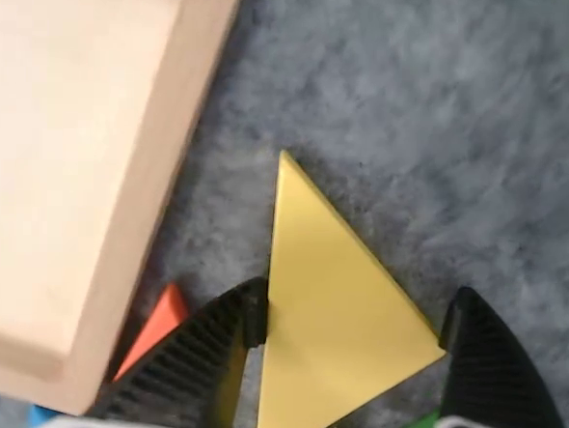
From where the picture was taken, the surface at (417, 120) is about 101 millimeters away.
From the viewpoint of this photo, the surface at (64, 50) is 96 millimeters away.
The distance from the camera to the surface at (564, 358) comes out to 126 millimeters.
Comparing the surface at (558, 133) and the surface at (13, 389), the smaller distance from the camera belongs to the surface at (558, 133).
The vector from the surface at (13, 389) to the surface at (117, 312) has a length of 40 millimeters.
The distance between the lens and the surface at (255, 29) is 94 millimeters.
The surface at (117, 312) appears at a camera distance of 114 millimeters.
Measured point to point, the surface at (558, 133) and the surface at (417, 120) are 34 millimeters apart.
